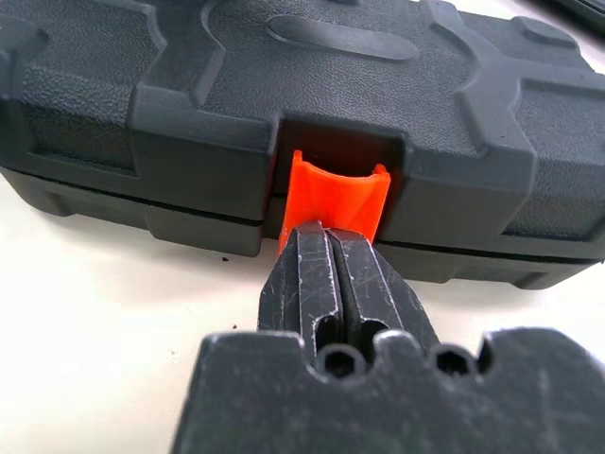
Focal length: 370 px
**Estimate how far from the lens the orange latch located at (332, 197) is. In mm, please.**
~98 millimetres

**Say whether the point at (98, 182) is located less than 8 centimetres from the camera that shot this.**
No

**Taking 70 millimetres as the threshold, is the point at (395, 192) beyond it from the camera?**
Yes

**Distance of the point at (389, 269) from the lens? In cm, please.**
~7 centimetres

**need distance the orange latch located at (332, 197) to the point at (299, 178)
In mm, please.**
~10 millimetres

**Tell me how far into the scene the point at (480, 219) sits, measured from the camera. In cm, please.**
~11 centimetres

